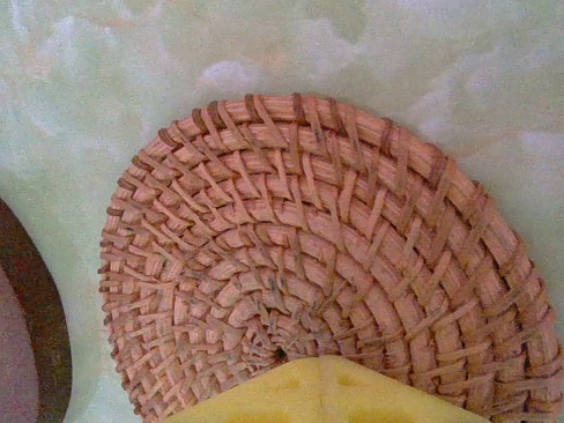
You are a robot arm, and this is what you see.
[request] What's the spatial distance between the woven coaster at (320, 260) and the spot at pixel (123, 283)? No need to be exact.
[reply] ~55 mm.
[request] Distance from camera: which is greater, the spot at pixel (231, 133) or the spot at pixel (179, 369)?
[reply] The spot at pixel (179, 369).
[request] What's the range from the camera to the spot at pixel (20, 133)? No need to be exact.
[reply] ~129 mm.
